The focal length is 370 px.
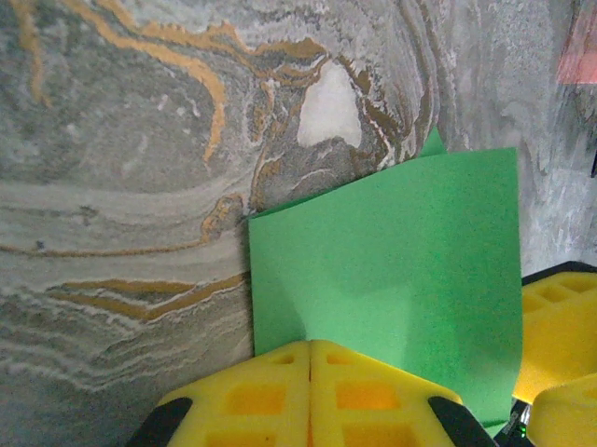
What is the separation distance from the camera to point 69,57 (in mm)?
44

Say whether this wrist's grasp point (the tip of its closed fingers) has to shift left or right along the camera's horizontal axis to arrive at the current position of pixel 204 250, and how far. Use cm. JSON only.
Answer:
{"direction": "left", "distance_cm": 1.9}

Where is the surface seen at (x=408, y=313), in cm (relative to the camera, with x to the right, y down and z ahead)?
(3.3, 2.8, 11.3)

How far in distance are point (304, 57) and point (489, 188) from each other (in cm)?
7.8

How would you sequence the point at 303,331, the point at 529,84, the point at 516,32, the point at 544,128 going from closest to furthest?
the point at 303,331, the point at 516,32, the point at 529,84, the point at 544,128

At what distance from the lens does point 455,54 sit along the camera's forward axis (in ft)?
0.369

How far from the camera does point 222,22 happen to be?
0.186ft

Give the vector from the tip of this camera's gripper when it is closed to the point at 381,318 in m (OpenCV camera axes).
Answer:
(0.022, -0.008, 0.014)

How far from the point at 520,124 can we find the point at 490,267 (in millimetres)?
93

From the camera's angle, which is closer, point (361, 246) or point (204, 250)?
point (204, 250)

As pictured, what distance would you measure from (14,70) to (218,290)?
44 mm

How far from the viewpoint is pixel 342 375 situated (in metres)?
0.071

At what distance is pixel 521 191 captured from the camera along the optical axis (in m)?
0.207

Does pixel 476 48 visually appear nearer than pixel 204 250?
No

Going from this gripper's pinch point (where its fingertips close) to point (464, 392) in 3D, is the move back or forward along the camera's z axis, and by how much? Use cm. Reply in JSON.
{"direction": "forward", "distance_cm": 3.6}

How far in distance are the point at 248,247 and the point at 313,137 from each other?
27 mm

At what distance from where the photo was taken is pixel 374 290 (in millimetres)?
101

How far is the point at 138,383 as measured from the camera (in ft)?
0.203

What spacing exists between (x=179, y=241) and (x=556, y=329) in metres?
0.132

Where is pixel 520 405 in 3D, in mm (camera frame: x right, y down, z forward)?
(253, 211, 419)

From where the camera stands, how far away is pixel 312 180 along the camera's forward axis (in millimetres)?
80

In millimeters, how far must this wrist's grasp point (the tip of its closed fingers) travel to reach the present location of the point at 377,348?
27

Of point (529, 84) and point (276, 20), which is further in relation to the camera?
point (529, 84)

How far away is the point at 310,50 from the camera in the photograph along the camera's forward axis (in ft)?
0.232

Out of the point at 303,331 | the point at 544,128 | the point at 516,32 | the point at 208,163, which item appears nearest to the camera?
the point at 208,163

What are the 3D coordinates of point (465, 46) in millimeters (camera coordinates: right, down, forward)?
(52, -57, 116)

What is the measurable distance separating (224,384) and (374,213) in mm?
54
